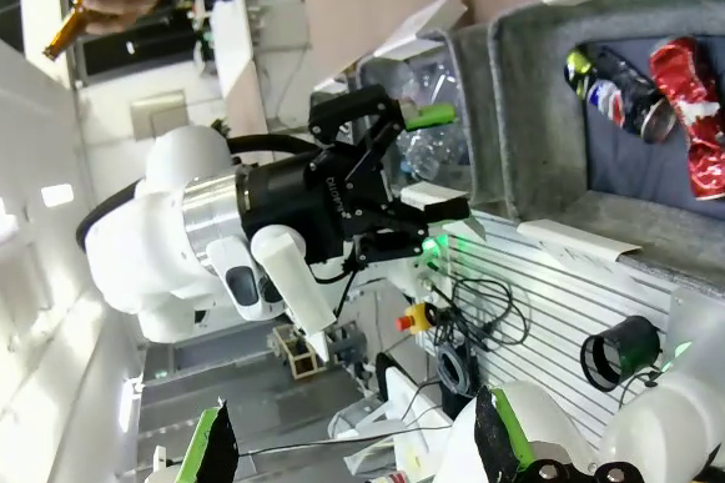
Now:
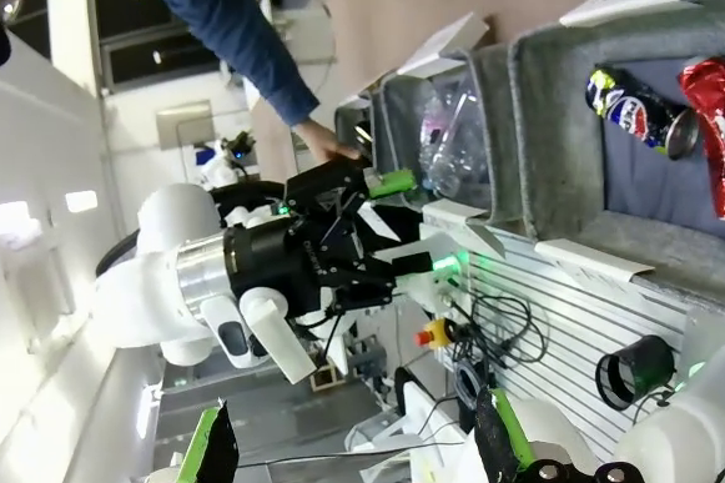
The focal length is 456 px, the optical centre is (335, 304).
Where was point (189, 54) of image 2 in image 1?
[162, 44]
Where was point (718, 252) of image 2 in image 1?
[704, 231]
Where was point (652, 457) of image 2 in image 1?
[642, 440]
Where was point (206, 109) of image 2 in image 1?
[180, 98]
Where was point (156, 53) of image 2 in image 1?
[129, 43]
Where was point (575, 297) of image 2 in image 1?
[558, 279]
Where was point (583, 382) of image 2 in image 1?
[567, 364]
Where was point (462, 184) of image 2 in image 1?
[441, 166]
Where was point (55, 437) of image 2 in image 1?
[38, 434]
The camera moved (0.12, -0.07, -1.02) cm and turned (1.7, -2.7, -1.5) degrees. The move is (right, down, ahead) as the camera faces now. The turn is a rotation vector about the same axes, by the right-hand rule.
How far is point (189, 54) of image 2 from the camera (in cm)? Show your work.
In image 1: (162, 44)
Lens distortion: too large to triangulate
Depth by eye ≈ 474.7 cm
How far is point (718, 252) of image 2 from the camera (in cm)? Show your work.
In image 1: (704, 231)
Lens distortion: too large to triangulate
Depth by eye ≈ 29.5 cm
